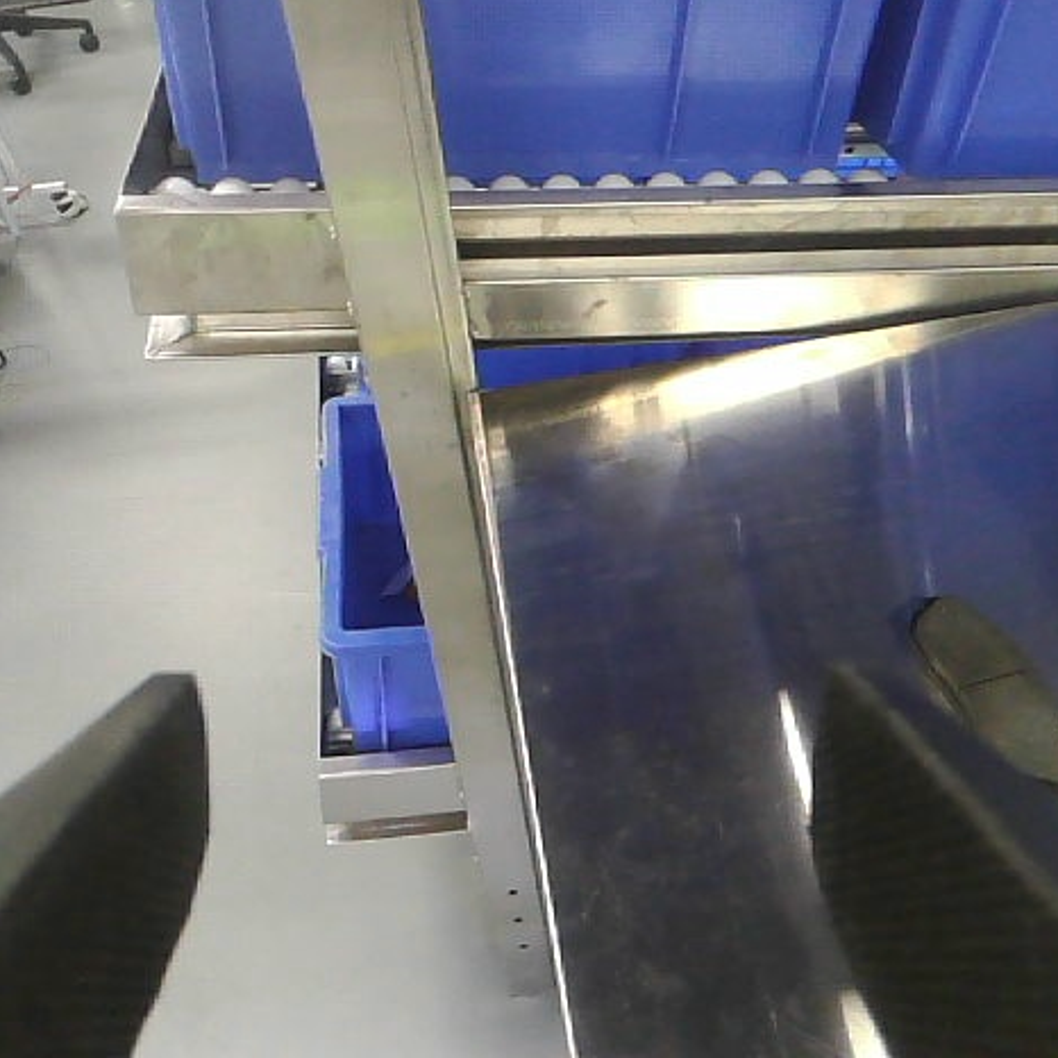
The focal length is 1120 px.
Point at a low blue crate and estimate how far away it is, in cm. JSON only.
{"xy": [373, 636], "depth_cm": 96.7}
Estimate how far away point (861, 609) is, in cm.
51.6
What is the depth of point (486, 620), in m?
0.784
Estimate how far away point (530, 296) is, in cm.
65.7
